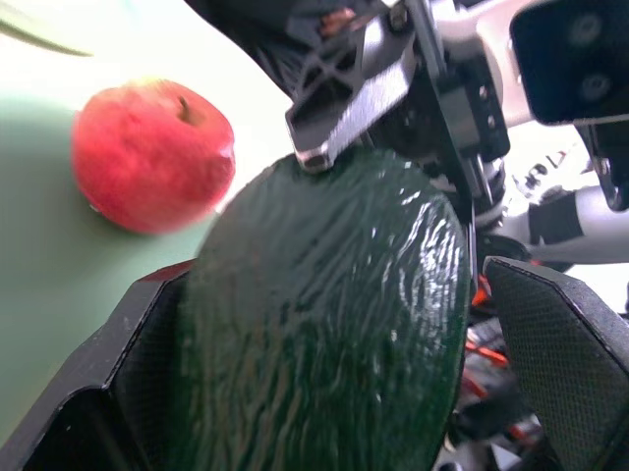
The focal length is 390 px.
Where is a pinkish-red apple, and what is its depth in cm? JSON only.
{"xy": [153, 157], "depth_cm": 16.6}
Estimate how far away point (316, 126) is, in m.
0.084
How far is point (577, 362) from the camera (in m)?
0.065
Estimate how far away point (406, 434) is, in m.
0.060
